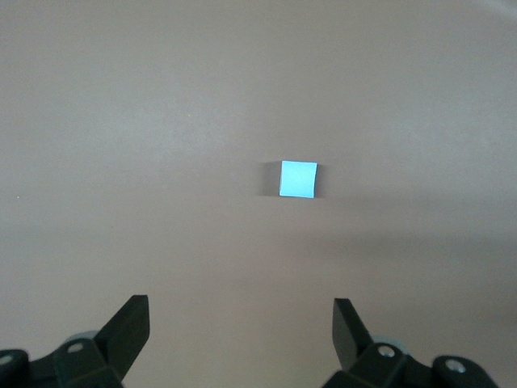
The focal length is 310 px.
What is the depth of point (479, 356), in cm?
63.3
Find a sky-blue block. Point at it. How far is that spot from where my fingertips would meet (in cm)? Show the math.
Where the fingertips would meet: pixel (241, 315), depth ≈ 16.4 cm
Sky-blue block: pixel (299, 174), depth ≈ 54.5 cm
Forward = object depth − fingertip depth = 54.5 − 16.4 = 38.1 cm
Right of the fingertips ≈ 7.7 cm
Down from the fingertips ≈ -10.3 cm
Total distance = √(forward² + right² + down²) = √(38.1² + 7.7² + (-10.3)²) = 40.2 cm
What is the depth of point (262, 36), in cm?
57.8
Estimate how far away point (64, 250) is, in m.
0.635
